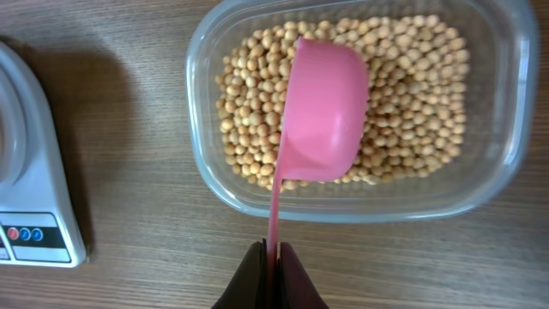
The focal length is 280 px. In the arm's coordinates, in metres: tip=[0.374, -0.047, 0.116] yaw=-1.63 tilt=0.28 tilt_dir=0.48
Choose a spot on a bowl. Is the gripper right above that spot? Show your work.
Bowl: pixel (496, 74)
Where the gripper would land: (288, 194)
Offset right in the picture ≈ 0.098 m
Offset up in the picture ≈ 0.066 m
Picture right, in the arm's axes = (cos(yaw), sin(yaw)) = (cos(-1.63), sin(-1.63)) = (-0.059, -0.998)
Picture up, in the arm's axes = (-sin(yaw), cos(yaw)) = (0.998, -0.059)
Move = offset right * picture right + offset up * picture up = 0.098 * (-0.059, -0.998) + 0.066 * (0.998, -0.059) = (0.060, -0.102) m
New position = tip + move = (0.374, -0.047) + (0.060, -0.102) = (0.434, -0.149) m
Length of the move = sqrt(0.060^2 + (-0.102)^2) = 0.118 m
Lined up (within 0.02 m)? 0.118 >= 0.02, so no
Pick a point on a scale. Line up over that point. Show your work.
Scale: pixel (40, 239)
Where the gripper would land: (288, 194)
Offset right in the picture ≈ -0.237 m
Offset up in the picture ≈ -0.076 m
Picture right, in the arm's axes = (cos(yaw), sin(yaw)) = (cos(-1.63), sin(-1.63)) = (-0.059, -0.998)
Picture up, in the arm's axes = (-sin(yaw), cos(yaw)) = (0.998, -0.059)
Move = offset right * picture right + offset up * picture up = -0.237 * (-0.059, -0.998) + (-0.076) * (0.998, -0.059) = (-0.062, 0.241) m
New position = tip + move = (0.374, -0.047) + (-0.062, 0.241) = (0.312, 0.194) m
Length of the move = sqrt((-0.062)^2 + 0.241^2) = 0.249 m
Lined up before moving (within 0.02 m)? 0.249 >= 0.02, so no
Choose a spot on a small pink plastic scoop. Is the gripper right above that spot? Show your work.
Small pink plastic scoop: pixel (327, 97)
Where the gripper would land: (288, 194)
Offset right in the picture ≈ 0.018 m
Offset up in the picture ≈ 0.054 m
Picture right, in the arm's axes = (cos(yaw), sin(yaw)) = (cos(-1.63), sin(-1.63)) = (-0.059, -0.998)
Picture up, in the arm's axes = (-sin(yaw), cos(yaw)) = (0.998, -0.059)
Move = offset right * picture right + offset up * picture up = 0.018 * (-0.059, -0.998) + 0.054 * (0.998, -0.059) = (0.053, -0.021) m
New position = tip + move = (0.374, -0.047) + (0.053, -0.021) = (0.427, -0.068) m
Length of the move = sqrt(0.053^2 + (-0.021)^2) = 0.057 m
Lined up (within 0.02 m)? 0.057 >= 0.02, so no
